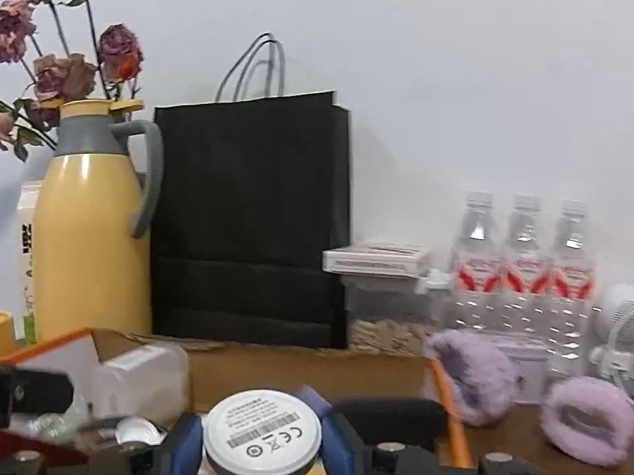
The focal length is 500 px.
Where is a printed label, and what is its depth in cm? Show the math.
Location: (265, 434)
Edges: (221, 447), (302, 420)
Size in pixels = √((302 - 221)² + (447 - 420)²) = 85 px
True size ≈ 2.5 cm
Depth = focal length × true size / size in pixels = 500 × 2.5 / 85 = 14.7 cm
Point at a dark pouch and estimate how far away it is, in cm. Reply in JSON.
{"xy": [393, 413], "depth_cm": 24.5}
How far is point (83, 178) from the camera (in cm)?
48.9
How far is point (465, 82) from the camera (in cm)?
55.5
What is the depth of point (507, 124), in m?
0.55
